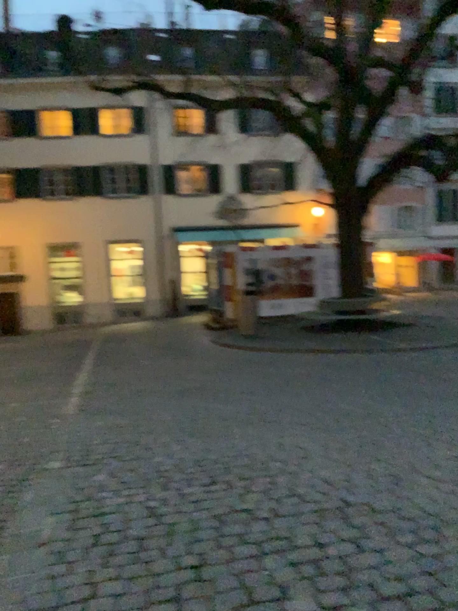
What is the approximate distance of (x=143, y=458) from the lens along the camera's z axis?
405cm

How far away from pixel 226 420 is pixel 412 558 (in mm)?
2679

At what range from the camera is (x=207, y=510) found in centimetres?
306

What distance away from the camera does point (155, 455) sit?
4.09 metres

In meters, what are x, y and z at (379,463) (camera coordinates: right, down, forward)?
(1.10, 1.19, 3.71)

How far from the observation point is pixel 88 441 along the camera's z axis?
4.53 metres

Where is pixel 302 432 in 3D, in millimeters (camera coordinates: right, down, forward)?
(664, 1179, 4516)

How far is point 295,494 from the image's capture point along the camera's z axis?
3238 mm

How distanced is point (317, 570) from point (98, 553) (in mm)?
1129

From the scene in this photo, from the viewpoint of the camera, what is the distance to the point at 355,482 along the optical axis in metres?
3.39

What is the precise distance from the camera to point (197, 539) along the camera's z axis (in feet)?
8.96

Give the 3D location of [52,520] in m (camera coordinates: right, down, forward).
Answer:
(-1.05, 1.33, 3.06)

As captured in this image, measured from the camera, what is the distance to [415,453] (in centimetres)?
388

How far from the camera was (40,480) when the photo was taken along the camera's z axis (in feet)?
12.2
